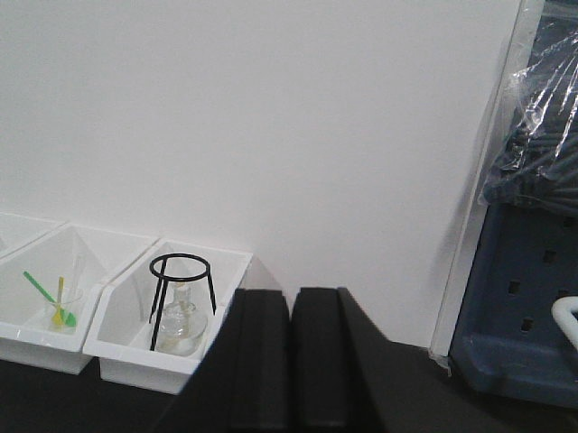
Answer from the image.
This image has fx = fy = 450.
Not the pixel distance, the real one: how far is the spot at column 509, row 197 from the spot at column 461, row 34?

9.2 inches.

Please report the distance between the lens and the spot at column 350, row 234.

27.8 inches.

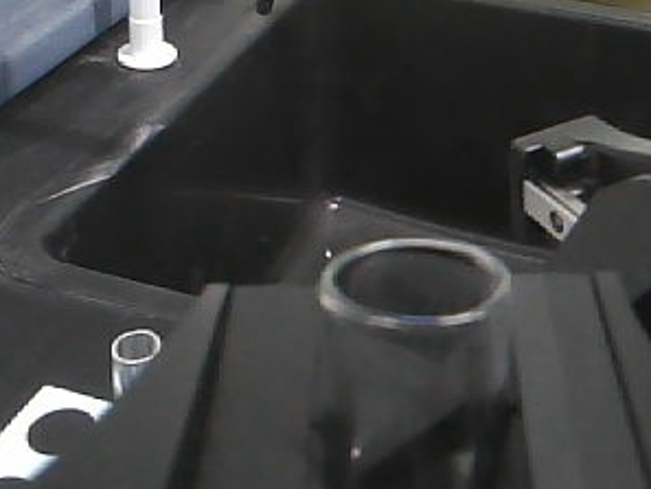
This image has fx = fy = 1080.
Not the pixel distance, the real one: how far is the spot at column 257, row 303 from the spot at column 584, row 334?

1.3 inches.

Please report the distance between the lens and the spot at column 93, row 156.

28.7 inches.

